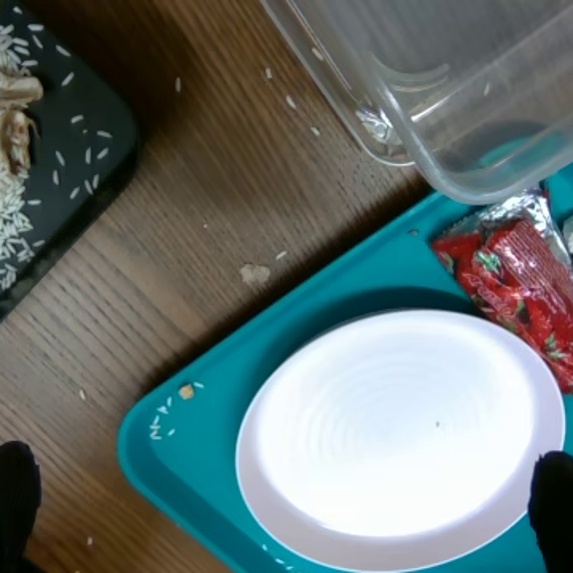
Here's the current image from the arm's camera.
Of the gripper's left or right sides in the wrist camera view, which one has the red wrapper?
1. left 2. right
2. right
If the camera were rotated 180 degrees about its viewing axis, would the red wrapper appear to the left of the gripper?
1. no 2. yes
2. yes
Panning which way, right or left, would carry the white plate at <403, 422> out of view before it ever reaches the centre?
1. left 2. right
1. left
